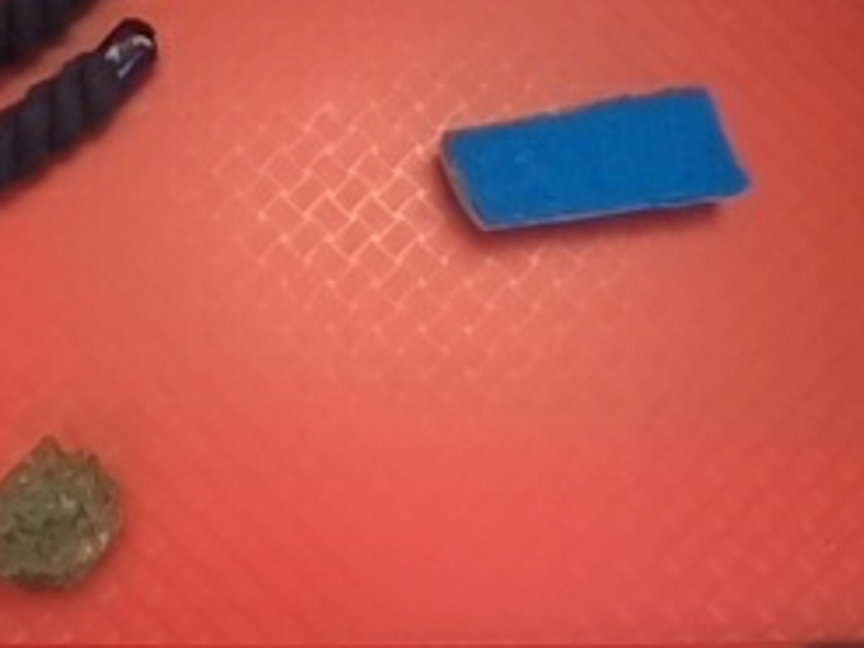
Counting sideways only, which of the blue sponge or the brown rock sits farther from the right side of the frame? the brown rock
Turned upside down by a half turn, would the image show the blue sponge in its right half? no
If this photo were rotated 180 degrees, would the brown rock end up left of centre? no
